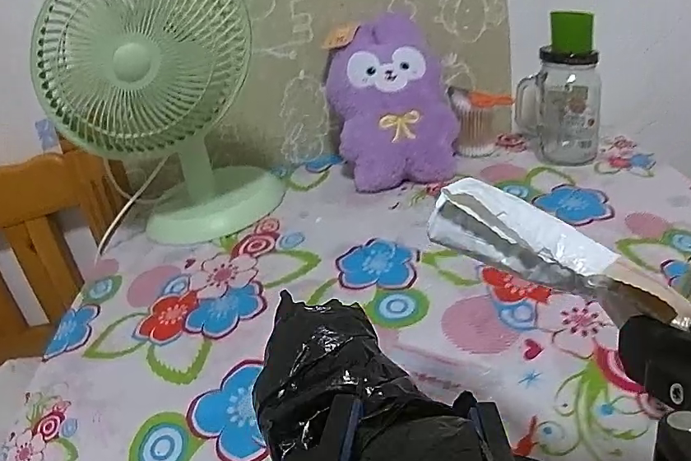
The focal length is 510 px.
Across, is the purple plush bigger than 60 millimeters?
yes

Can you measure the purple plush at (384, 82) to the green fan at (141, 37)?
approximately 274 millimeters

